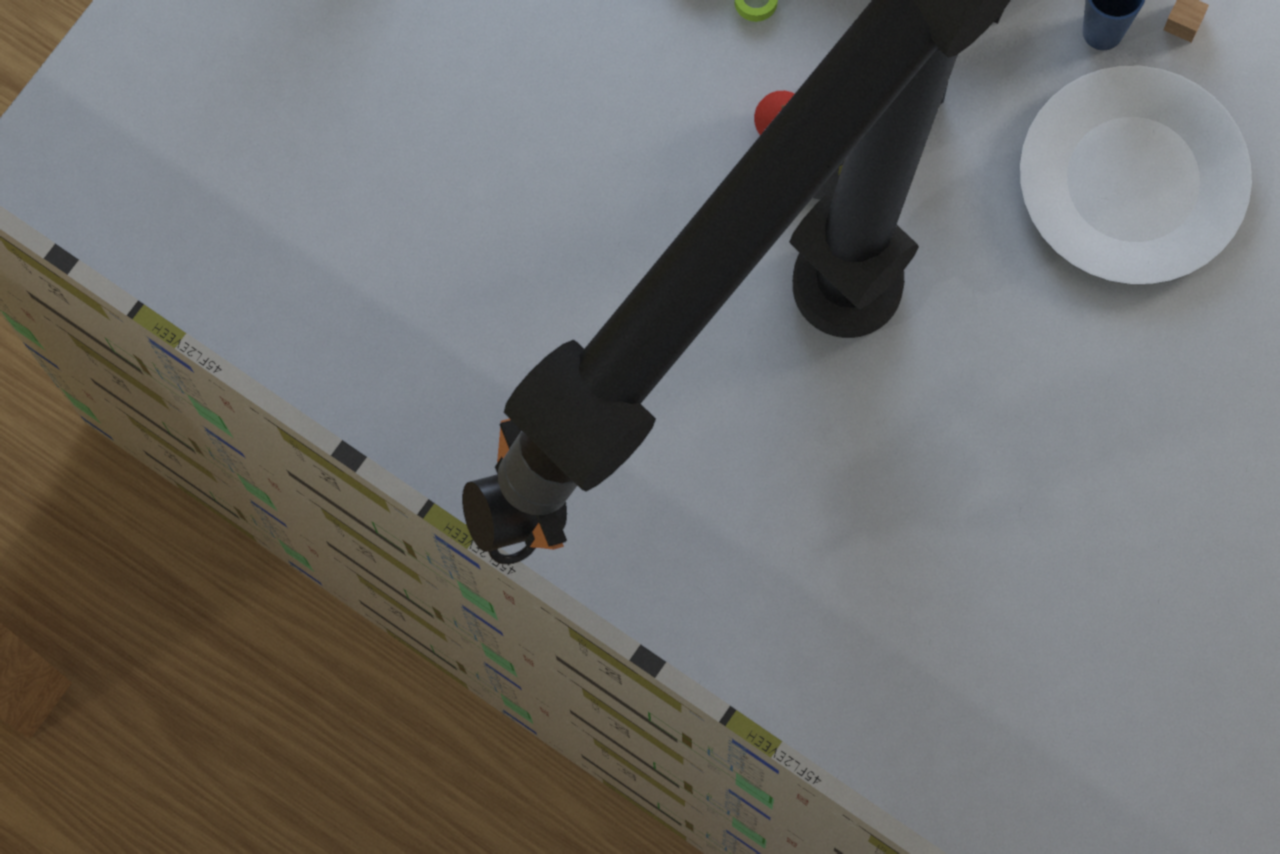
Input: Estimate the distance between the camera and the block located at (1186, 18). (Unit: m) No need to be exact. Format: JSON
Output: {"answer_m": 3.3}
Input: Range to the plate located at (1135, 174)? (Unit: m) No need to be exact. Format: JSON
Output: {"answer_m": 3.3}
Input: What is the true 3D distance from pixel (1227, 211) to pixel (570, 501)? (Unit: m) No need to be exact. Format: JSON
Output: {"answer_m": 0.8}
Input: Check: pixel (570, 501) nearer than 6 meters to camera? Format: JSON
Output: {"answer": true}
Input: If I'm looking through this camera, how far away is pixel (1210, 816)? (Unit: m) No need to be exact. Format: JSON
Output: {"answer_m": 3.1}
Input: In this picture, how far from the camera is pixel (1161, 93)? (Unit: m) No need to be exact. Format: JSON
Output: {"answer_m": 3.3}
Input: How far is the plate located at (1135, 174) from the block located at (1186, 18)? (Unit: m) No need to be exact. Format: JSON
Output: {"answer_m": 0.2}
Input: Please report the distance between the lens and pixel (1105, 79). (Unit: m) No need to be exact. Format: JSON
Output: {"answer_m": 3.3}
